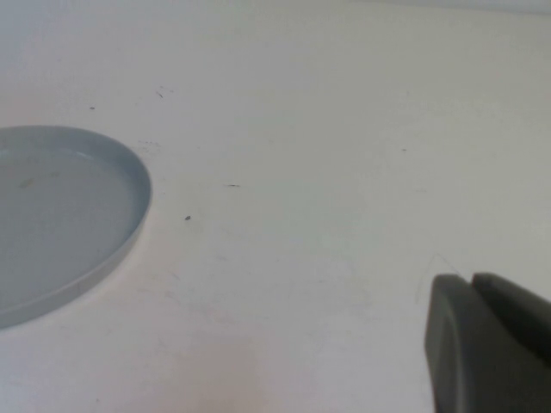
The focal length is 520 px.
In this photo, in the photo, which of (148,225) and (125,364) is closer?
(125,364)

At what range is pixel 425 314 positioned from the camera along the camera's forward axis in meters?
0.283

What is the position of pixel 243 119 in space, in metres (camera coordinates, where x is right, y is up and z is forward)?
(-0.021, 0.077, 0.429)

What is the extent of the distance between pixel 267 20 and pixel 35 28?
0.816ft

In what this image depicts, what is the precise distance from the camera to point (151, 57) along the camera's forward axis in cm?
50.8

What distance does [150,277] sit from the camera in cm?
29.3

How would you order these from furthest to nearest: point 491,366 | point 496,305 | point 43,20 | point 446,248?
point 43,20, point 446,248, point 496,305, point 491,366

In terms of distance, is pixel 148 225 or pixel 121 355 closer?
pixel 121 355

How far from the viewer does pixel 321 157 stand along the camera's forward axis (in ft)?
1.285

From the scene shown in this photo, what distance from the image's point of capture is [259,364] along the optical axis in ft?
0.833

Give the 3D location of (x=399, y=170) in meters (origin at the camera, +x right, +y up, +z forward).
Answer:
(0.097, 0.031, 0.384)

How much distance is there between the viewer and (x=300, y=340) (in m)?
0.266

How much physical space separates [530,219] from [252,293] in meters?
0.197

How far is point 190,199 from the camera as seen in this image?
0.347 m

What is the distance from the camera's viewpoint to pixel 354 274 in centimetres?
30.3

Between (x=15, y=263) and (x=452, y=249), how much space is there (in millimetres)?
259

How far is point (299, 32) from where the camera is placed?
1.887 feet

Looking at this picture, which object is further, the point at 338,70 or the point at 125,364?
the point at 338,70

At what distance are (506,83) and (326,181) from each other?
0.251m

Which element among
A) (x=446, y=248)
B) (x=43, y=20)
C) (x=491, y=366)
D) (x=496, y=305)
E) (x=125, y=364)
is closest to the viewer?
(x=491, y=366)

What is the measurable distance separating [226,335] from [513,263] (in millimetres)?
179

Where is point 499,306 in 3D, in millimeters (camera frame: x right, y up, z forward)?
(43, -18, 98)

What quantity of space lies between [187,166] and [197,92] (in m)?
0.111
